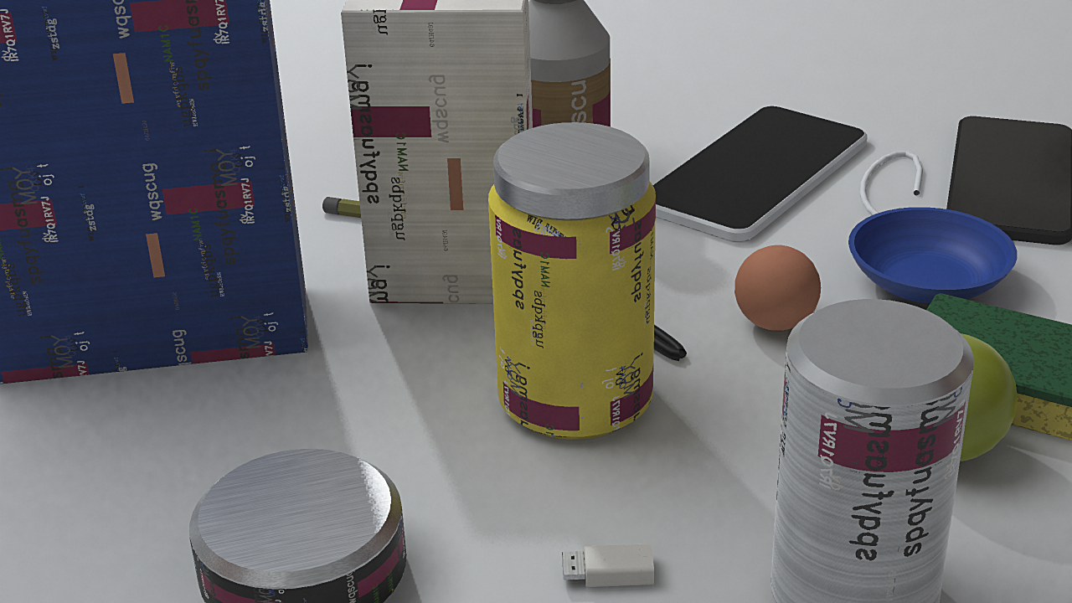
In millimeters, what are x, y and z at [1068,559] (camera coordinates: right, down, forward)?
(218, 105, 646)

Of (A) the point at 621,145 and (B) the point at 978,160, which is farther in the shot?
(B) the point at 978,160

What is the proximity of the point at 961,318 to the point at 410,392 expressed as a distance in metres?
0.267

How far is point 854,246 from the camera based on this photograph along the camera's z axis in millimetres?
821

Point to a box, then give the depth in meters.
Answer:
(433, 137), 0.774 meters

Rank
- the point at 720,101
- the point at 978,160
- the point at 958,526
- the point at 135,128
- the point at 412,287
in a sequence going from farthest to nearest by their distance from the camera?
the point at 720,101 → the point at 978,160 → the point at 412,287 → the point at 135,128 → the point at 958,526

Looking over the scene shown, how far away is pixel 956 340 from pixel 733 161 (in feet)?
1.265

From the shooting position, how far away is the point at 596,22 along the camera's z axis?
34.72 inches

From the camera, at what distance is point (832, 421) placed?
0.552m

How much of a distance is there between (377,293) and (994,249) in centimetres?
32.5

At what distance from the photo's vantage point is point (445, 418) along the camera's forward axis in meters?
0.740

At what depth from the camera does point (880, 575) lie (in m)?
0.581

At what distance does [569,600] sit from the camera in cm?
63.3

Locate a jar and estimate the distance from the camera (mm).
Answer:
(573,278), 670 mm

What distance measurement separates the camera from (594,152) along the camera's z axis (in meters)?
0.681

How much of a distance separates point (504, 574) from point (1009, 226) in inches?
14.91

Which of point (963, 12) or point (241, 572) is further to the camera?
point (963, 12)

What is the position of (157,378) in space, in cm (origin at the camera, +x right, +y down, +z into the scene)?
(-18.6, 3.8, 77.4)

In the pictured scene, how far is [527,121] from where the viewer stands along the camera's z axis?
0.770m
